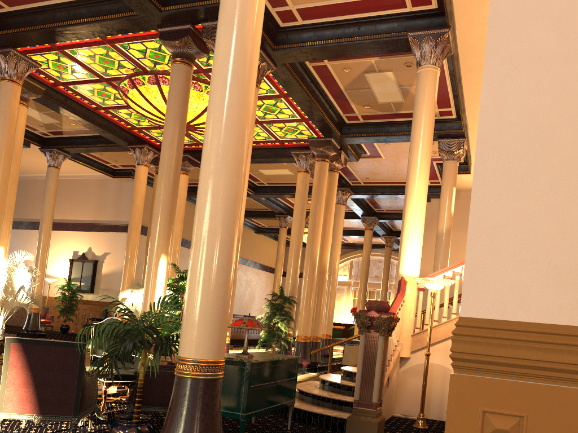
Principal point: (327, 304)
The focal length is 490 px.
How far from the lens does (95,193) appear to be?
19294 mm

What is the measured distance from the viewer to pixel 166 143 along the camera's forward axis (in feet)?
26.4

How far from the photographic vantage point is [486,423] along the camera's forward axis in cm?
168

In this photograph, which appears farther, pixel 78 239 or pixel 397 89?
pixel 78 239

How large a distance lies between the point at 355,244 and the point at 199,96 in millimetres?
19058

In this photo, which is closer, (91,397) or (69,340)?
(91,397)

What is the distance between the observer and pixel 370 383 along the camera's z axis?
5.73 meters

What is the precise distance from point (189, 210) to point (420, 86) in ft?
51.4

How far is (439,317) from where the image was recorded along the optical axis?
11.5m

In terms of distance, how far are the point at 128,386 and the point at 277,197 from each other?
1373 centimetres

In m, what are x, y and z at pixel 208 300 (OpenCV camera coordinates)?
(-0.89, -0.03, 3.67)

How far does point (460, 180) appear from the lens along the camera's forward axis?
15.9 metres

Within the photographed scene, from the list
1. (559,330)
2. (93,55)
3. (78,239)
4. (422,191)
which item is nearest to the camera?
(559,330)

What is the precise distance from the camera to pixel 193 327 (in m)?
3.66

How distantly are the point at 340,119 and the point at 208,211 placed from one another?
29.2ft

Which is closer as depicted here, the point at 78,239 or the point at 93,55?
the point at 93,55

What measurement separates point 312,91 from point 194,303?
792cm

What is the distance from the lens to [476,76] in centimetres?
952

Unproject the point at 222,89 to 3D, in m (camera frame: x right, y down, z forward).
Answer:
(-0.82, -1.63, 3.73)

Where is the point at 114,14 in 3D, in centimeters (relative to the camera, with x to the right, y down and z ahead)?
(-354, -473, 800)

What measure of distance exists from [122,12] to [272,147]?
6307mm

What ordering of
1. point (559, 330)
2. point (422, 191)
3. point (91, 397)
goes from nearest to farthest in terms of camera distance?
1. point (559, 330)
2. point (91, 397)
3. point (422, 191)

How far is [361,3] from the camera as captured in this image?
7.51 metres
